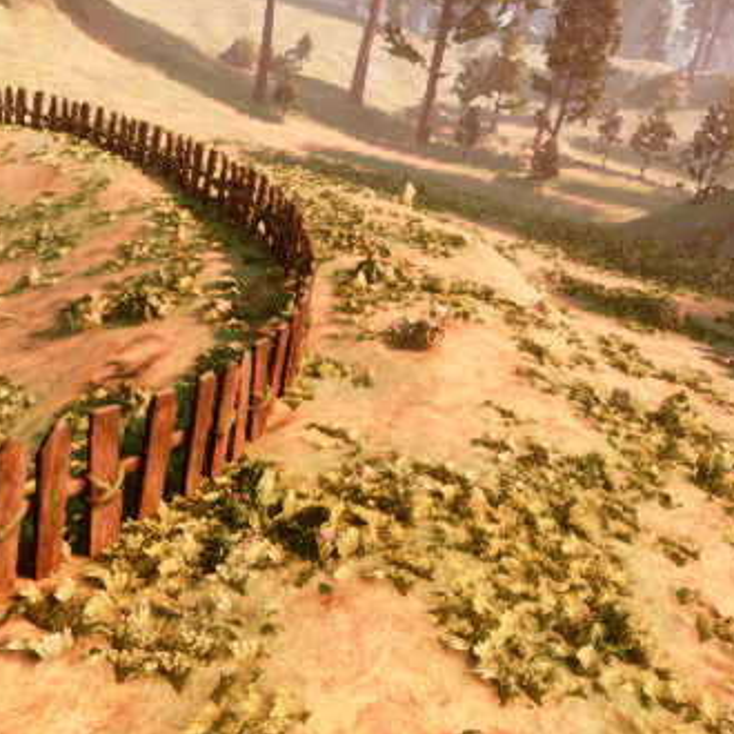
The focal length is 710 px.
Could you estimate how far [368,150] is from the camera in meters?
45.6

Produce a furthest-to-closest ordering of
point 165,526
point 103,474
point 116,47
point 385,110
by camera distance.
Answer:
1. point 385,110
2. point 116,47
3. point 165,526
4. point 103,474

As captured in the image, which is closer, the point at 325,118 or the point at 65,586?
the point at 65,586

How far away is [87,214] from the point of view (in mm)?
16560

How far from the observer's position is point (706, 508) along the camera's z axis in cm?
964

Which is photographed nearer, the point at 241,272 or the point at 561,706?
the point at 561,706

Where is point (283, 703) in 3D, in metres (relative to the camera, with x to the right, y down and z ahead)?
(-0.57, 2.21, 5.22)

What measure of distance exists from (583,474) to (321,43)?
75497 mm

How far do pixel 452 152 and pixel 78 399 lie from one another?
1767 inches

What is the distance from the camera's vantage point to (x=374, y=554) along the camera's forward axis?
6.98m

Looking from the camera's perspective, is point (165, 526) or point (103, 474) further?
point (165, 526)

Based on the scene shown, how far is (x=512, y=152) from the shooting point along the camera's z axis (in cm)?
5450

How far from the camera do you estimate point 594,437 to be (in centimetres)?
1048

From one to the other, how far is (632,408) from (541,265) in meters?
11.3

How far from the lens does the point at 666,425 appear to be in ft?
38.6

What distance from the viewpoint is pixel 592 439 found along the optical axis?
10386 mm

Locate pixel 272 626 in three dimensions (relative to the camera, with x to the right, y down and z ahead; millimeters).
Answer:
(-745, 1958, 5933)

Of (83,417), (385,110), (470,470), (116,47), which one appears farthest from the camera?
(385,110)

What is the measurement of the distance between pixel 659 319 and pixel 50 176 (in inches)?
623

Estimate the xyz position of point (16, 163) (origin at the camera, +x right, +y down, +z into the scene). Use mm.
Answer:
(-9197, -5397, 17896)

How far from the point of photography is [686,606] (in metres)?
7.59

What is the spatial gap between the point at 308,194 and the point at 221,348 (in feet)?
29.4

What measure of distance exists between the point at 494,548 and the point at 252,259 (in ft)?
28.4
